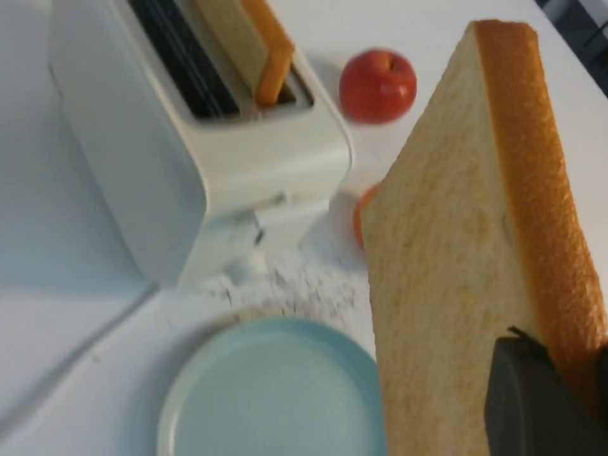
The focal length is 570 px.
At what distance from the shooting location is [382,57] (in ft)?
1.810

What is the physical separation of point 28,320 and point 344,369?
0.229 meters

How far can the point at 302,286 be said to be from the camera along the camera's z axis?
494mm

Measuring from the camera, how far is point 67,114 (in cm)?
44.8

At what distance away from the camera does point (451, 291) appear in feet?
0.515

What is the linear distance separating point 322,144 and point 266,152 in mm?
38

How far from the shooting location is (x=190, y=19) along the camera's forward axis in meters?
0.359

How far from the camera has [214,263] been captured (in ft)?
1.336

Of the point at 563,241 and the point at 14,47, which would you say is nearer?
the point at 563,241

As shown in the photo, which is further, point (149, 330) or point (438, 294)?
point (149, 330)

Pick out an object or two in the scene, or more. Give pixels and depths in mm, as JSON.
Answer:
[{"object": "toasted bread", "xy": [449, 253], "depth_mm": 158}]

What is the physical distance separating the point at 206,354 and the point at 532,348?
1.105 feet

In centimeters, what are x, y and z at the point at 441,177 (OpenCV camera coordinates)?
(4.0, -1.5, 16.4)

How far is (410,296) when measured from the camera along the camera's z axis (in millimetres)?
191

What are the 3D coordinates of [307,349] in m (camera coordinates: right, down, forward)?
(0.003, 0.097, 0.456)

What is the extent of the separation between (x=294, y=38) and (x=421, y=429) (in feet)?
1.787

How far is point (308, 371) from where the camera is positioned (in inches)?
17.71

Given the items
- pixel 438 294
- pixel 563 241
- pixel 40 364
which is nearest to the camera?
pixel 563 241
